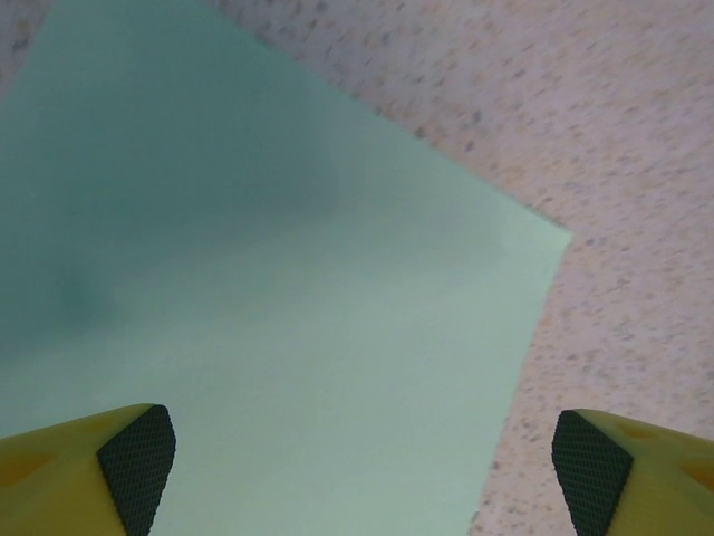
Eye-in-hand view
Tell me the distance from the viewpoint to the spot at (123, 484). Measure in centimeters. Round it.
8
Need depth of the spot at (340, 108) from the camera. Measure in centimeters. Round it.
14
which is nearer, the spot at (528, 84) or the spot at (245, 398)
spot at (245, 398)
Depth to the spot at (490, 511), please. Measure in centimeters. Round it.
17
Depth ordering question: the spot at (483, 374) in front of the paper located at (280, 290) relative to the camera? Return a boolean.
False
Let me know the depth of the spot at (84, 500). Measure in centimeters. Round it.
7
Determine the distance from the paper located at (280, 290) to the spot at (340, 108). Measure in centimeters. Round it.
6
